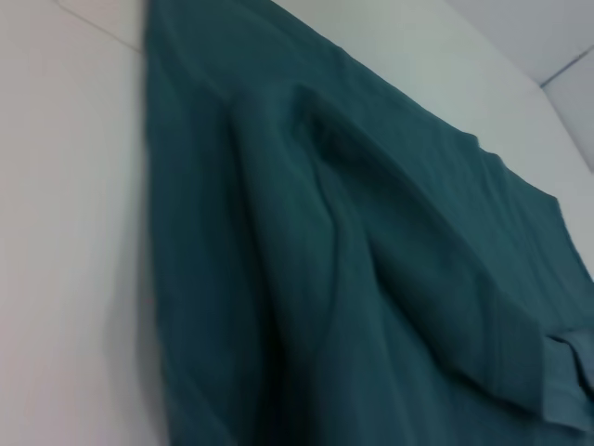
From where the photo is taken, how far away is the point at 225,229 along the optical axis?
0.249 metres

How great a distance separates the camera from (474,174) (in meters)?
0.518

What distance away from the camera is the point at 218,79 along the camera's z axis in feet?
1.029

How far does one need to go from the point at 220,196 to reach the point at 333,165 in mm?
87

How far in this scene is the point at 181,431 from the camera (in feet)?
0.609

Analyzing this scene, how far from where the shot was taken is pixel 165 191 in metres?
0.241

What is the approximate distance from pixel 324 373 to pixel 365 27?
1.406 ft

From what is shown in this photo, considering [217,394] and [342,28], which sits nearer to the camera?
[217,394]

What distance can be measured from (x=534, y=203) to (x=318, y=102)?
355mm

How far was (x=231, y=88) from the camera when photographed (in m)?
0.316

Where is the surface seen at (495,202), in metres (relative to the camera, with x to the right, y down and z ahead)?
(0.182, -0.022, 0.508)

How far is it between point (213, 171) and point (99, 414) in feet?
0.414

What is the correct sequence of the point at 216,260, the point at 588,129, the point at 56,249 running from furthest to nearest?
the point at 588,129, the point at 216,260, the point at 56,249

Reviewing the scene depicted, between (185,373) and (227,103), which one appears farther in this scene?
(227,103)

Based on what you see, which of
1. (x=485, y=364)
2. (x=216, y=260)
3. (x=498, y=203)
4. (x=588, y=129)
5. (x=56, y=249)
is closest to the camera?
(x=56, y=249)

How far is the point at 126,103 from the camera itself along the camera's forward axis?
0.859 feet

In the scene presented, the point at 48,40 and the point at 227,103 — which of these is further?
the point at 227,103

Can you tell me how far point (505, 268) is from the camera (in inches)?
17.14

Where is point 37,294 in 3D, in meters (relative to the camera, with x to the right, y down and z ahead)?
(-0.081, 0.021, 0.181)

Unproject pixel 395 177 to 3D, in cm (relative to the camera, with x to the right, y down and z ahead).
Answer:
(6.0, -2.8, 32.2)

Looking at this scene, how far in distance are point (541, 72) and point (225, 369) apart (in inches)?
39.59

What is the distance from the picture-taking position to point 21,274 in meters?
0.181

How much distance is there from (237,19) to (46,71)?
0.528 ft
